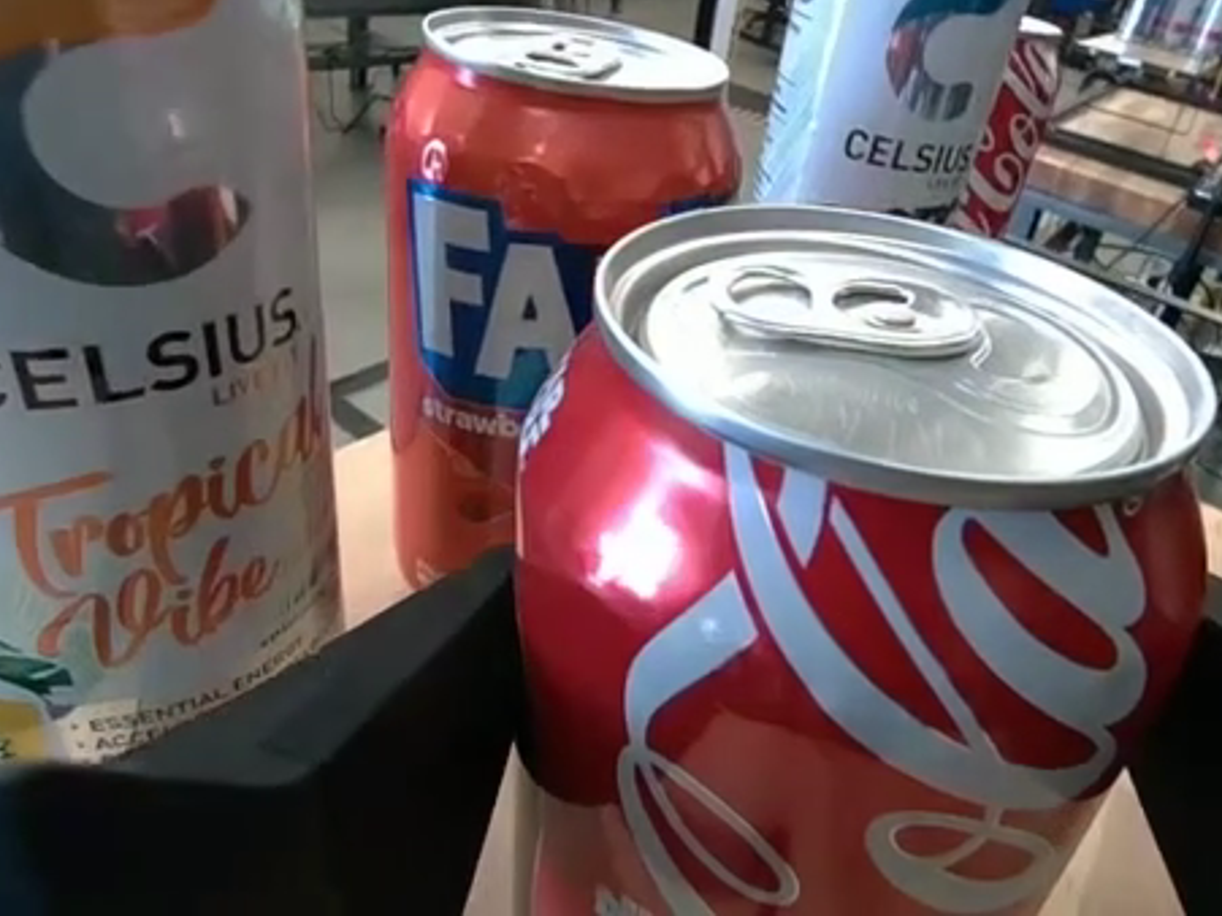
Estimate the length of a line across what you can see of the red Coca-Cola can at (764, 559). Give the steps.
True span: about 6.0 cm
Opposite edges: (518, 559), (1204, 559)
Span in pixels = 1204 - 518 = 686 px
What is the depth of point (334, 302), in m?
2.243
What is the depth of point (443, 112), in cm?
14.1
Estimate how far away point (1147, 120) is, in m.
1.657
